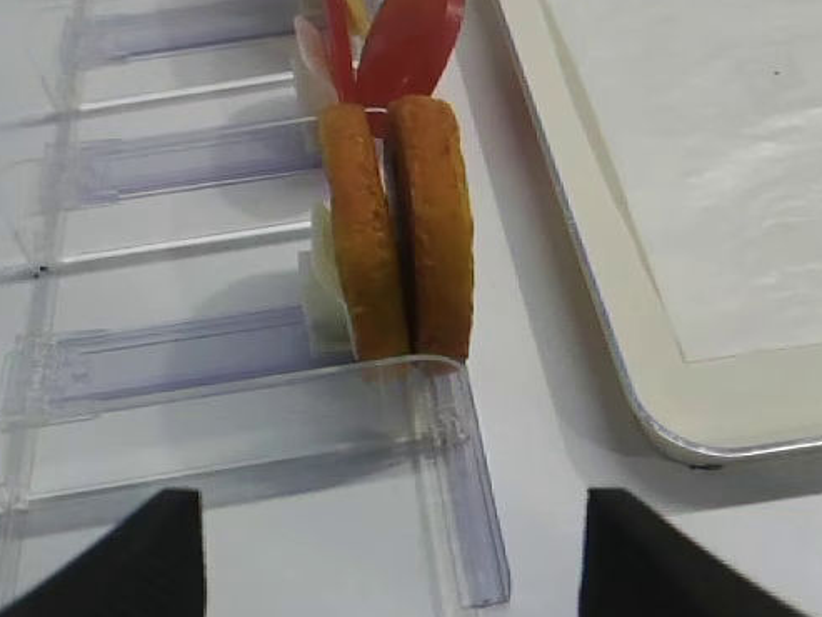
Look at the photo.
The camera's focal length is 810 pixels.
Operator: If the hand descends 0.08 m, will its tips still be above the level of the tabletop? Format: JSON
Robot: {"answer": true}
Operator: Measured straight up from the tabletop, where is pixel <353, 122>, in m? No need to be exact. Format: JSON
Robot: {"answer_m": 0.10}
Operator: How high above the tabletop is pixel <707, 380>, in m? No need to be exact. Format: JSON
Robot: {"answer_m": 0.00}
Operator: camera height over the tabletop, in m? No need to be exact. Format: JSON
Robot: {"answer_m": 0.28}
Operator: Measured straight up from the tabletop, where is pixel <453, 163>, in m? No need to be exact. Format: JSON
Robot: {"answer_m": 0.10}
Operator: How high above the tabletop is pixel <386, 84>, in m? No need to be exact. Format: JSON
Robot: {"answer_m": 0.04}
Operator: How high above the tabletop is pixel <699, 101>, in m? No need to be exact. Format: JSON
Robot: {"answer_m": 0.00}
